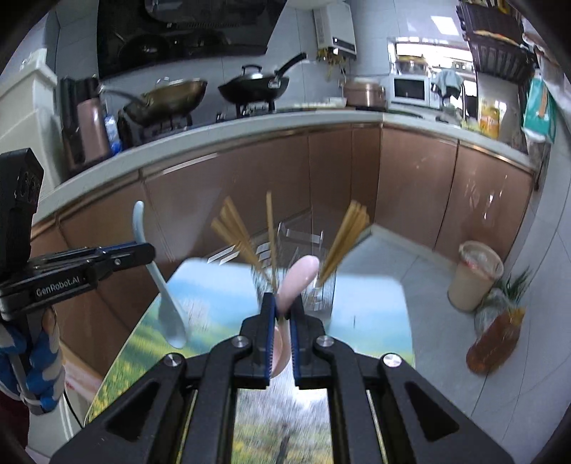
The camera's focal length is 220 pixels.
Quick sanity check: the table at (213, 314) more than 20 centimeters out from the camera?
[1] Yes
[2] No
[1]
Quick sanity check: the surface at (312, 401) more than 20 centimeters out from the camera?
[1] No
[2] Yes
[2]
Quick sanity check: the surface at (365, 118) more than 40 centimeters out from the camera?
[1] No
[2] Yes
[2]
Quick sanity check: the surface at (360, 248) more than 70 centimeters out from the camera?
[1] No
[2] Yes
[2]
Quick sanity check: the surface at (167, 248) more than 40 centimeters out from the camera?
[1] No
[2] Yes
[2]
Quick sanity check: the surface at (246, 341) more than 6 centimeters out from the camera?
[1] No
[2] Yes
[2]
